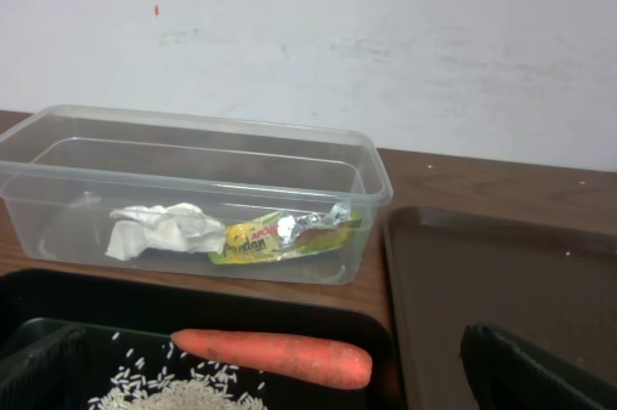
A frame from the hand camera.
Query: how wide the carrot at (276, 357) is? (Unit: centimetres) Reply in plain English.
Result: The true width of the carrot at (276, 357) is 2.5 centimetres.
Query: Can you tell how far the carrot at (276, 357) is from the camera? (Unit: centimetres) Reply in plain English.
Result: From the viewpoint of this photo, the carrot at (276, 357) is 25.9 centimetres away.
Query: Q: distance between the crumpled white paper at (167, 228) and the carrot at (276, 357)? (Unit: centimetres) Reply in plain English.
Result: The vector from the crumpled white paper at (167, 228) to the carrot at (276, 357) has a length of 13.3 centimetres.
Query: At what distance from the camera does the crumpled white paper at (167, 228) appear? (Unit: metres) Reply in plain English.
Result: The distance between the lens and the crumpled white paper at (167, 228) is 0.317 metres.
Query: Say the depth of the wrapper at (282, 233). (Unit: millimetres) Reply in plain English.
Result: The wrapper at (282, 233) lies at roughly 314 millimetres from the camera.
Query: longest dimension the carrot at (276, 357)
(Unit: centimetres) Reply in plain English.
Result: The actual length of the carrot at (276, 357) is close to 13.9 centimetres.
